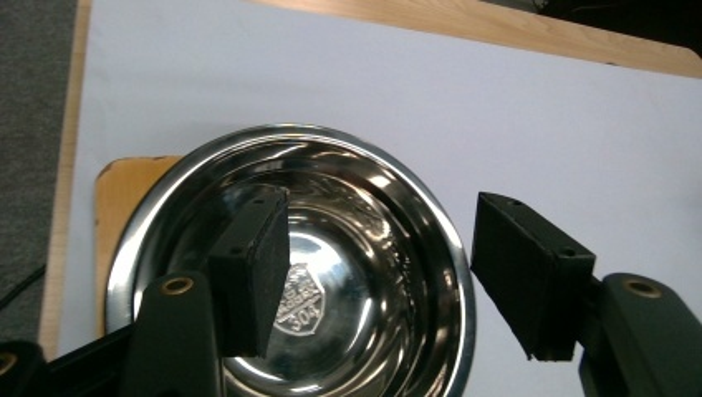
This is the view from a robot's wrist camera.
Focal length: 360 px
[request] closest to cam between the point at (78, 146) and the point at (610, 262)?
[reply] The point at (78, 146).
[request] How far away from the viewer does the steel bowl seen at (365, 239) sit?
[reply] Approximately 18.1 centimetres.
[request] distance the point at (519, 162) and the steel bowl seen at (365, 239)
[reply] Approximately 16.4 centimetres.
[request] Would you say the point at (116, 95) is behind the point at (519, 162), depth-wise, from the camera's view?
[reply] No.
